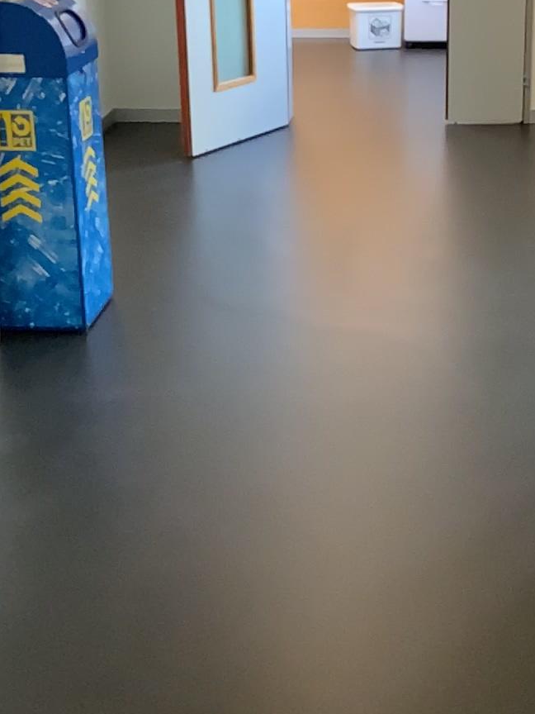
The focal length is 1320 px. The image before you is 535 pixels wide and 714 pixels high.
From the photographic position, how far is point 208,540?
10.2ft

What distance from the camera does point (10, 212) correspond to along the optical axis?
423 centimetres

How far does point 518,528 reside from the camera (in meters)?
3.07

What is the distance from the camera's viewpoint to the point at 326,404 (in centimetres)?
378

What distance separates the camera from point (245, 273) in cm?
491

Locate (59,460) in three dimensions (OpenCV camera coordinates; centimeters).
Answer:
(-54, 26, 353)

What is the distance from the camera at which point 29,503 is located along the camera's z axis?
3314 millimetres

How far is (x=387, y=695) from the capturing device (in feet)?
8.33

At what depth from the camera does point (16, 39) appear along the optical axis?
4063 mm

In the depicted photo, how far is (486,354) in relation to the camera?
4.07 meters
